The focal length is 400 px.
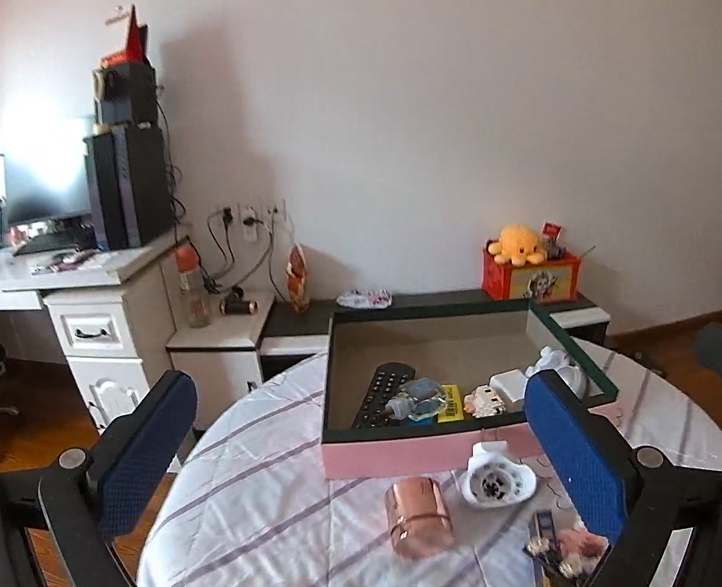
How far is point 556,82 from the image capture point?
4.066ft

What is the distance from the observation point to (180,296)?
3.891 ft

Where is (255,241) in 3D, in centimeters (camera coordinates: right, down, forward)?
(-37.7, -18.4, 138.4)

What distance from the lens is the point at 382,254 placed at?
144.1 cm

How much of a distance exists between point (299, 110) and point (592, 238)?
1280mm

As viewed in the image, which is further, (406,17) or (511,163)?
(511,163)

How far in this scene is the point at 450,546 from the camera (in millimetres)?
251

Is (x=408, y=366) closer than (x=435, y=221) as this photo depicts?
Yes

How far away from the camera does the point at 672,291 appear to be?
1.600 m

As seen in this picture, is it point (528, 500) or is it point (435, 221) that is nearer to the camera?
point (528, 500)

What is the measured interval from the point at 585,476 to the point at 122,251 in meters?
1.229

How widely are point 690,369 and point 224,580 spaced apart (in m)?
2.041

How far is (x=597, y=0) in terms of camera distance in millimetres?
1101

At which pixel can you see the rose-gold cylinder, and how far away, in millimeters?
[419,515], 243 millimeters

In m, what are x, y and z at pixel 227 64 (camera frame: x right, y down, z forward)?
(-0.470, -0.791, 1.167)

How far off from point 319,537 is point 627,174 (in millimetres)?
1756

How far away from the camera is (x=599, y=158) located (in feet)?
4.426

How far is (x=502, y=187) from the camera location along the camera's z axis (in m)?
1.376
